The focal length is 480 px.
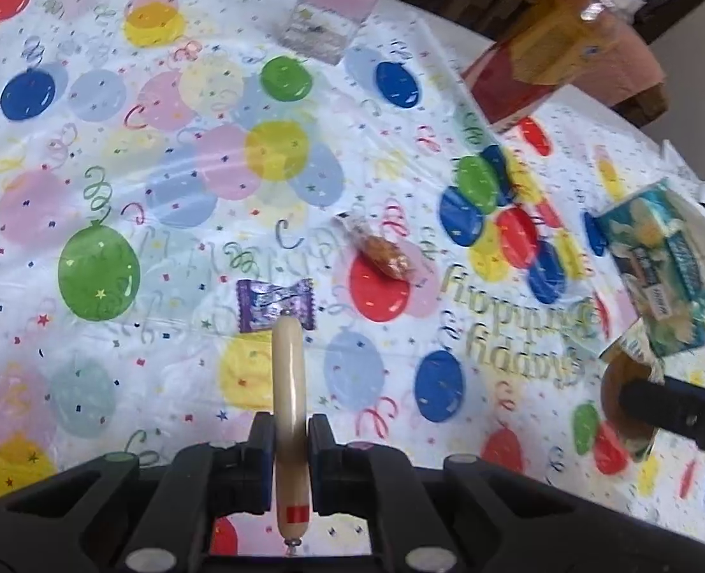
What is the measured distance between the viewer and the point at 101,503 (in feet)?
0.23

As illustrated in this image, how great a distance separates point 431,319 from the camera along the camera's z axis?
306 millimetres

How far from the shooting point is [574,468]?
0.32 meters

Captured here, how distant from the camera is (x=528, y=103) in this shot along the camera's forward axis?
35.9 centimetres

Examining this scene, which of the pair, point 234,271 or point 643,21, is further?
point 643,21

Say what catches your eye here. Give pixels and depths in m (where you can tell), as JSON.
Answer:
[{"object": "clear-wrapped brown snack", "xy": [383, 253]}, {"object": "thin beige sausage stick", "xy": [287, 390], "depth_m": 0.151}, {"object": "purple candy", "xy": [273, 305]}]

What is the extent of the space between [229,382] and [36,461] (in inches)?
4.35

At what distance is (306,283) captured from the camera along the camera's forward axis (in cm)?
27.6

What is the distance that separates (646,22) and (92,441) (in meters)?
3.24

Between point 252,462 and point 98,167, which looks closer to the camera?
point 252,462

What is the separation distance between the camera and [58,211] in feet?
0.73

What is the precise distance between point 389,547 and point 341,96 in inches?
12.81

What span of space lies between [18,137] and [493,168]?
0.35 meters

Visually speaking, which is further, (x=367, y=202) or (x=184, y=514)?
(x=367, y=202)

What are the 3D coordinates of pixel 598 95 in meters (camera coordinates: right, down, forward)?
(0.451, -0.345, 0.726)

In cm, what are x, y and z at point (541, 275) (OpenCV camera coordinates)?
(15.3, -1.0, 36.3)

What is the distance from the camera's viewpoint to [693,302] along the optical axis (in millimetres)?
363

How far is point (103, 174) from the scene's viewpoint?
0.24m
